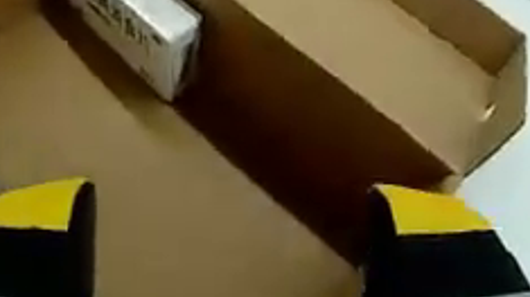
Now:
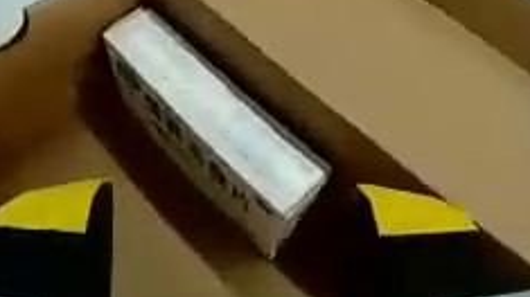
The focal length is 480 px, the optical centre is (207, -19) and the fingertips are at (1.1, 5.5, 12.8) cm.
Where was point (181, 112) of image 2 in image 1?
out of view
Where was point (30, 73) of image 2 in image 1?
out of view
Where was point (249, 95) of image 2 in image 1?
out of view
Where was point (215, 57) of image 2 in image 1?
out of view
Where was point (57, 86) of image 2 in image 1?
out of view
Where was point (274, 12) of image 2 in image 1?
out of view
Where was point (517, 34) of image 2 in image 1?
out of view
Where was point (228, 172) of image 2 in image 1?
[136, 20]
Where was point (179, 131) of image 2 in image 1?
[106, 2]
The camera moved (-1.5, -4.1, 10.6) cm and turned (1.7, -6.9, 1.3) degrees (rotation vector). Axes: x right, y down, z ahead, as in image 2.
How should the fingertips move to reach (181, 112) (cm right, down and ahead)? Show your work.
In image 1: out of view, so can't triangulate
Depth by eye: about 18.6 cm
Right of the camera: about -1.1 cm
Down from the camera: about 5.3 cm
From the fingertips = (right, down, depth) - fingertips = (-1.1, 5.3, 18.6) - (1.1, 5.5, 12.8) = (-2.2, -0.2, 5.8) cm
Would the fingertips close on that exact spot? no
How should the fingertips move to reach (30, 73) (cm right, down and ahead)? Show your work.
In image 1: out of view, so can't triangulate
Depth by eye: about 20.6 cm
Right of the camera: about -8.1 cm
Down from the camera: about 4.2 cm
From the fingertips = (right, down, depth) - fingertips = (-8.1, 4.2, 20.6) - (1.1, 5.5, 12.8) = (-9.2, -1.3, 7.8) cm
Would the fingertips close on that exact spot? no
